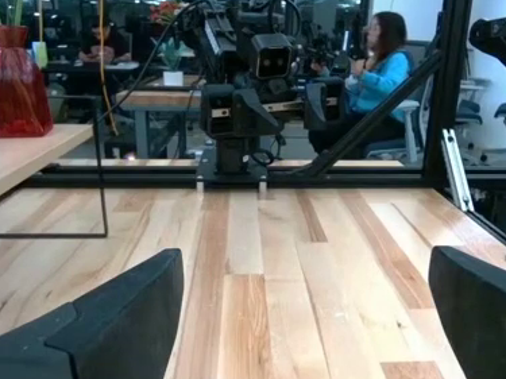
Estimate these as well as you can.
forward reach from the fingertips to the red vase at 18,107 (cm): 35
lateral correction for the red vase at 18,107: left
